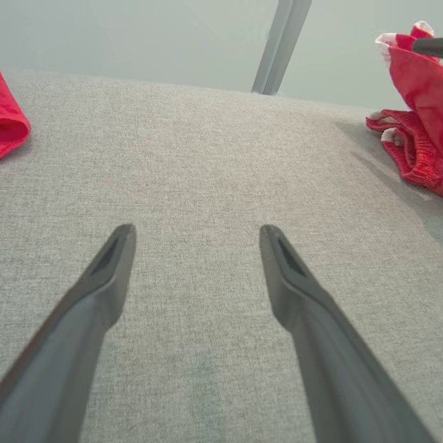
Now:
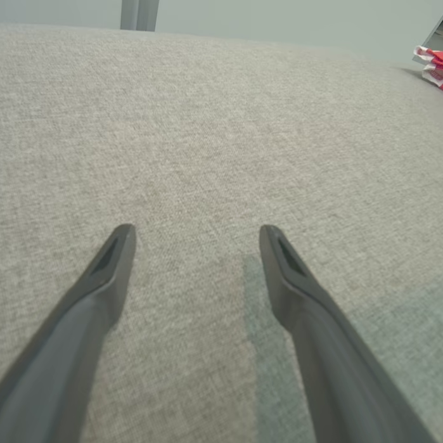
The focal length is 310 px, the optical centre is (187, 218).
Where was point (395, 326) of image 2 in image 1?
[398, 262]
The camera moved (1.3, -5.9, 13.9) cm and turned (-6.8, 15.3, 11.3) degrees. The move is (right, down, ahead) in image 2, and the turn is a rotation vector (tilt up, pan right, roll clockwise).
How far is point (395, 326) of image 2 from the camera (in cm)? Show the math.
In image 1: (398, 262)
Lens distortion: small
With the camera's turn undone = (398, 262) rotated by (6.8, -15.3, -11.3) degrees = (294, 193)
Shift in y = 193 − 326 = -133 px
Pixels from centre = 193 − 218 = -25 px
Depth = (focal length × move down − pixels from centre × move ahead) ÷ shift = (310 × (-5.9) − (-25) × 13.9) ÷ (-133) = (-1829 − (-347.5)) ÷ (-133) = -1481.5 ÷ (-133) = 11.1 cm
